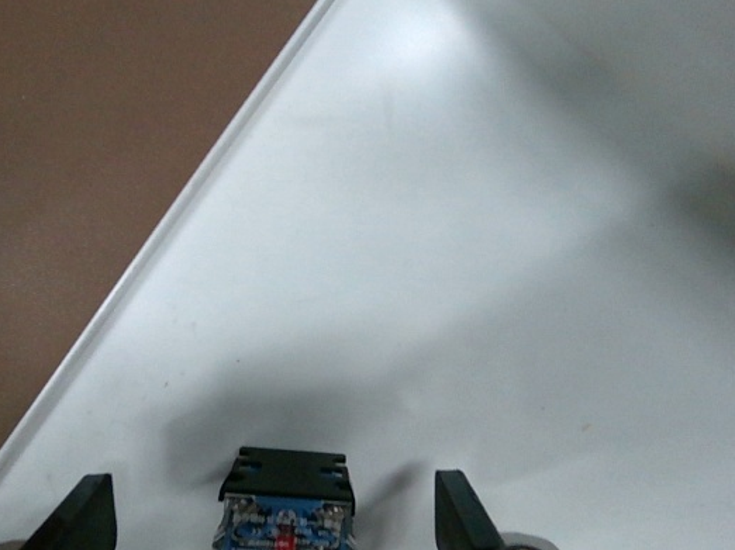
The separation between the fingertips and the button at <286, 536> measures 1.7 centimeters.
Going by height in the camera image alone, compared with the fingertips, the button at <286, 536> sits lower.
